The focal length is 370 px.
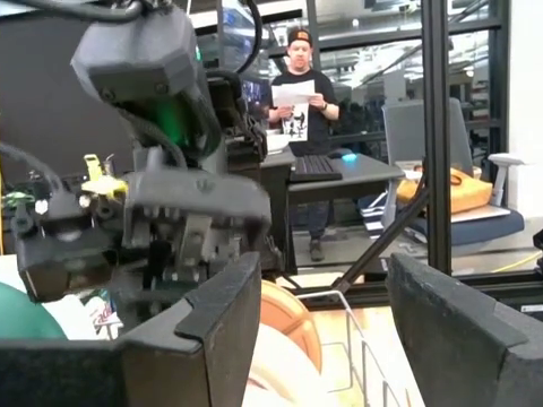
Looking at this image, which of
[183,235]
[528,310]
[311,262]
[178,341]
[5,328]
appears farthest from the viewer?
[311,262]

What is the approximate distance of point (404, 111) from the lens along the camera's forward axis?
2163 mm

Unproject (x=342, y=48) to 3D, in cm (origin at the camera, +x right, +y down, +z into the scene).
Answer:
(68.5, -150.5, 352.7)

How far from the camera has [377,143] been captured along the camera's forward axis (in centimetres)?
360.0

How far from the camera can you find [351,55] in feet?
11.564

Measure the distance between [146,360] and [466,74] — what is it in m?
4.052

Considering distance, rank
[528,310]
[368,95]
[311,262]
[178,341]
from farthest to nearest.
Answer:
[368,95], [311,262], [528,310], [178,341]

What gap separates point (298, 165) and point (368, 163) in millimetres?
306

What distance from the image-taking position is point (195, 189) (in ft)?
0.531

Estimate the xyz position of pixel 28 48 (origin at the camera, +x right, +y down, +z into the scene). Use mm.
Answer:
(-2016, -1292, 3086)

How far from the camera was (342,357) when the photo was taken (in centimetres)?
60.0

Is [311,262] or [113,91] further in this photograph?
[311,262]

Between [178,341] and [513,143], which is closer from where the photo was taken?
[178,341]

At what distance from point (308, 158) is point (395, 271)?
4.242 ft

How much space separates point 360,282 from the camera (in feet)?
2.699

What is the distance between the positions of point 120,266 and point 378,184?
101.7 cm

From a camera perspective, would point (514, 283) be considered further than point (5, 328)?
Yes

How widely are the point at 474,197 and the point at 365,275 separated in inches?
47.03

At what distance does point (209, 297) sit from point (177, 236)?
0.105 metres

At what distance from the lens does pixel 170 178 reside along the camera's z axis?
164 millimetres

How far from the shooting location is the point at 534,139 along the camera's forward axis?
295.2cm

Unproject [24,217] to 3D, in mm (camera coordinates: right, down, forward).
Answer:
(-128, 7, 192)

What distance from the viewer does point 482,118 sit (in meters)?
3.450
